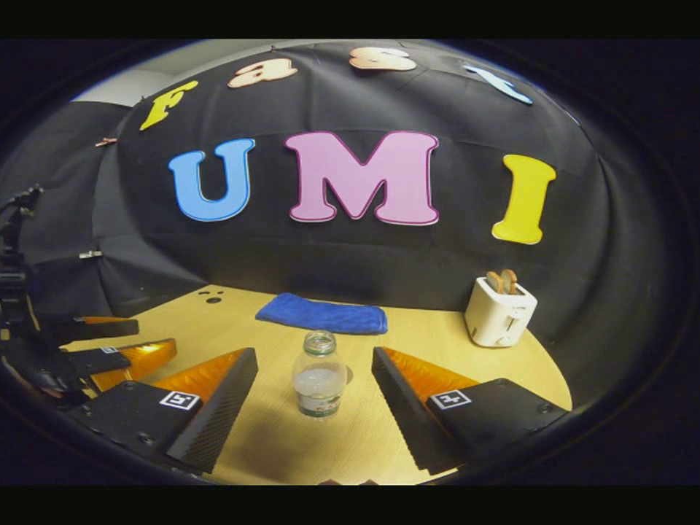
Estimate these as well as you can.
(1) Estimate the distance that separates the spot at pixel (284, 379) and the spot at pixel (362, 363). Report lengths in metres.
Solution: About 0.162 meters.
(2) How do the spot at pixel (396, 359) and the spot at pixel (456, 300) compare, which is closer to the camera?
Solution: The spot at pixel (396, 359).
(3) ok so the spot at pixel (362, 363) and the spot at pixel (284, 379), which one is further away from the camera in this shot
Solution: The spot at pixel (362, 363).
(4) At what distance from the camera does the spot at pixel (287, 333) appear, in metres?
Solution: About 0.496 meters.
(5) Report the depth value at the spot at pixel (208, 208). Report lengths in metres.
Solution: About 0.550 meters.
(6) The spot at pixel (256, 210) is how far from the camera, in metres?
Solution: About 0.554 meters.
